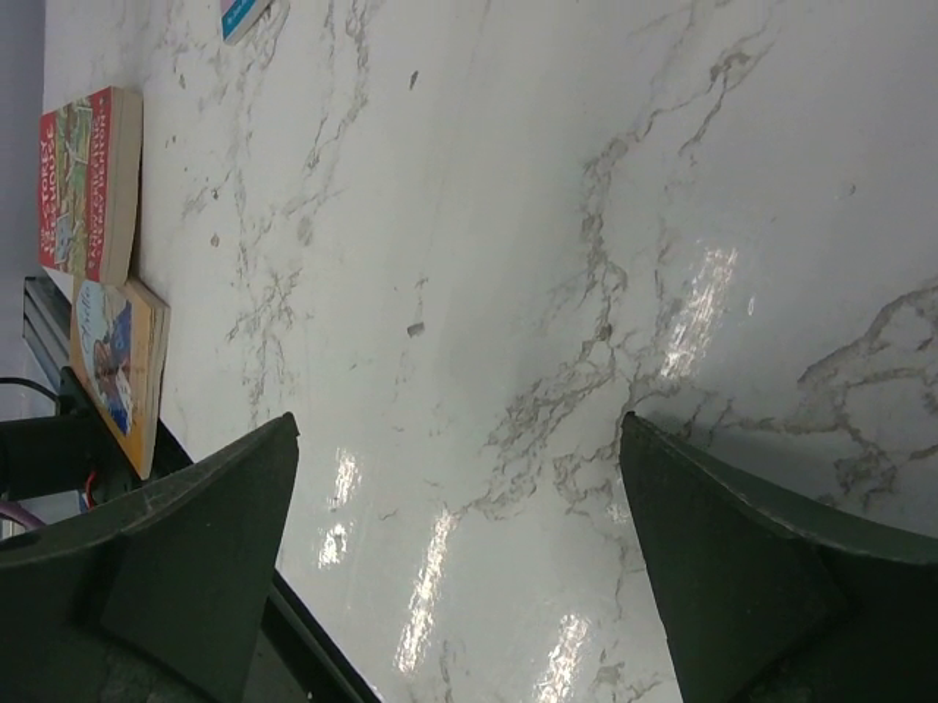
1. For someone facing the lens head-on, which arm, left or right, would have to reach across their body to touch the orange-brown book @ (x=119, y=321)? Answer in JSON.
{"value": "left"}
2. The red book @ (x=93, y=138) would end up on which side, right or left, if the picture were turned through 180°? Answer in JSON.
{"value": "right"}
